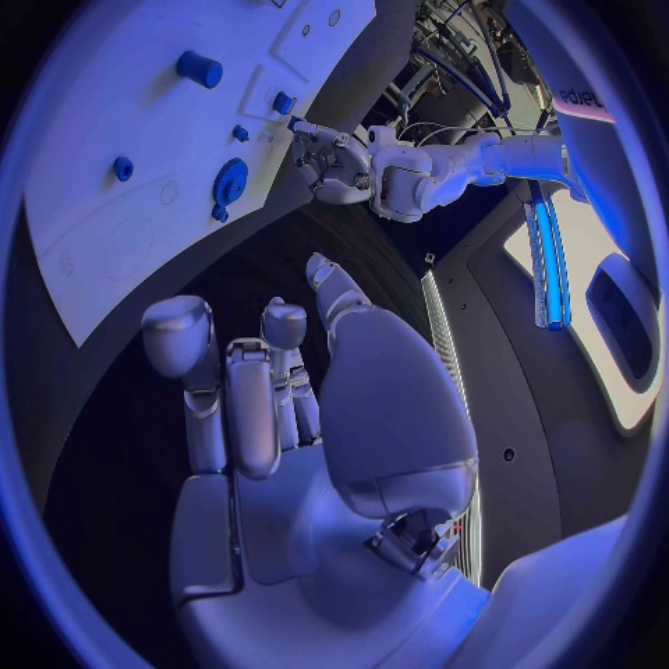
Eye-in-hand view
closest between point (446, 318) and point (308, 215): point (308, 215)
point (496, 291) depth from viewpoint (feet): 5
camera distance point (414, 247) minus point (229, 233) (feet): 8
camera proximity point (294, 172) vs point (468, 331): point (294, 172)
